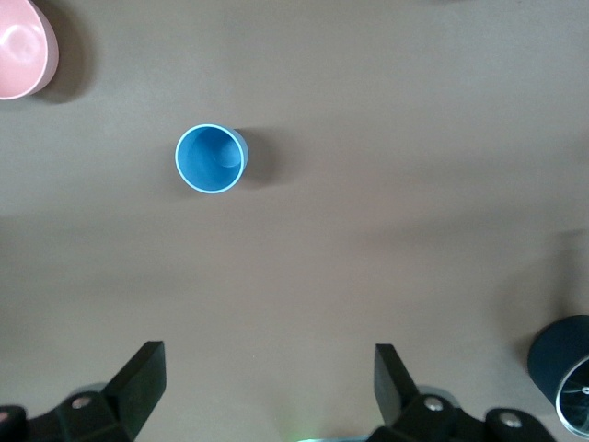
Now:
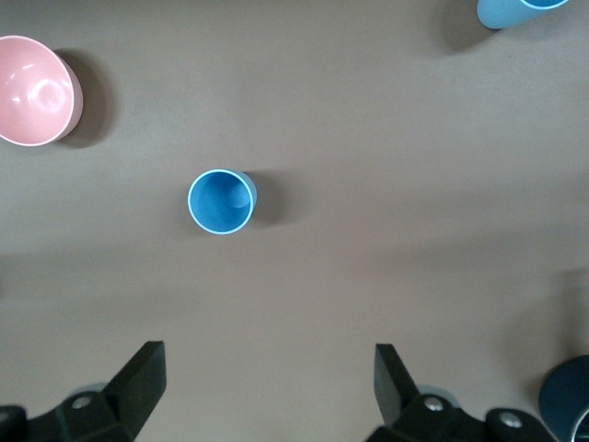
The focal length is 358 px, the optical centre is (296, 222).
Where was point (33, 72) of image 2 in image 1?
[1, 17]
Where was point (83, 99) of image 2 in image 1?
[58, 49]
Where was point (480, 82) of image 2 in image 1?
[486, 31]
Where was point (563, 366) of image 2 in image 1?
[554, 325]
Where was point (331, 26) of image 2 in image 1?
out of view
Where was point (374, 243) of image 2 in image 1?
[369, 204]
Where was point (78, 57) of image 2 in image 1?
[49, 0]
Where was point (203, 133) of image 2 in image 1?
[191, 86]
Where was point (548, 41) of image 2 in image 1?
out of view
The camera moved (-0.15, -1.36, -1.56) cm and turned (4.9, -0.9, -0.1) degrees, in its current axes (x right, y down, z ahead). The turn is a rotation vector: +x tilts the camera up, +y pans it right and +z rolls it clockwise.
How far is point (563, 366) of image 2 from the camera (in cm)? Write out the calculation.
In image 1: (554, 325)
Lens distortion: small
With the camera's turn undone = (554, 325) rotated by (-4.9, 0.9, 0.1) degrees = (570, 361)
Parallax in x = 570 - 563 = 7 px, too small to triangulate
Estimated depth ≈ 56.3 cm
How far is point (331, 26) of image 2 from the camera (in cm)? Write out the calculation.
In image 1: out of view, so can't triangulate
Estimated depth ≈ 47.6 cm
